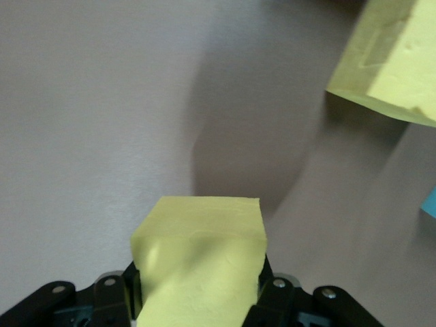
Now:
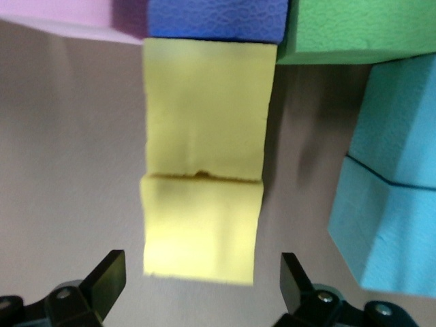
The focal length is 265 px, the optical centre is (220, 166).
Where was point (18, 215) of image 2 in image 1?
[128, 114]
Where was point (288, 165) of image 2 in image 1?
[416, 139]
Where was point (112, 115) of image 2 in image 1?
[281, 40]
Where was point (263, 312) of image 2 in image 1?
[330, 272]
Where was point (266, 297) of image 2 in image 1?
[339, 258]
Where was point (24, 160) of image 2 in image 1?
[165, 56]
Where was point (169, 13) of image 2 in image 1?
out of view
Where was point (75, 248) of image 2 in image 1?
[175, 167]
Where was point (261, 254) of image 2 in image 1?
[355, 216]
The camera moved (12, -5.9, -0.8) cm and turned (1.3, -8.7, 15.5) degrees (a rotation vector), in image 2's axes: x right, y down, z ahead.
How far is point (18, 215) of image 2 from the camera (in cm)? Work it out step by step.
Same point in image 1: (128, 114)
Lens distortion: small
With the camera's turn undone = (128, 114) rotated by (-1.3, 8.7, -15.5) degrees = (162, 142)
Parallax in x = 162 - 18 = 144 px
Pixels from centre = 162 - 220 = -58 px
Depth = (focal length × move right - pixels from centre × move ahead) / parallax = (265 × 12 - (-58) × (-0.8)) / 144 = (3180 - 46.4) / 144 = 3133.6 / 144 = 21.8 cm
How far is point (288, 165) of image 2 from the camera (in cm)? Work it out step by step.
Same point in image 1: (416, 139)
Lens distortion: small
With the camera's turn undone = (416, 139) rotated by (-1.3, 8.7, -15.5) degrees = (469, 78)
Parallax in x = 469 - 288 = 181 px
Pixels from centre = 469 - 220 = 249 px
Depth = (focal length × move right - pixels from centre × move ahead) / parallax = (265 × 12 - 249 × (-0.8)) / 181 = (3180 - (-199.2)) / 181 = 3379.2 / 181 = 18.7 cm
